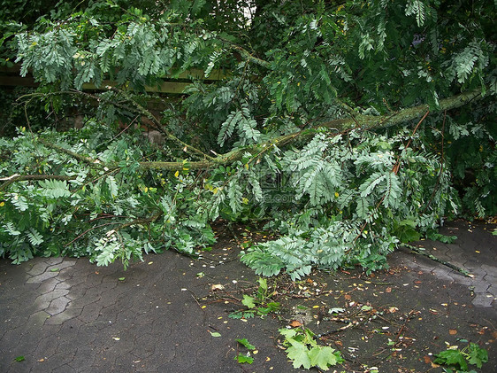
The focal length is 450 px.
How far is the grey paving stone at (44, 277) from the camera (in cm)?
371.8
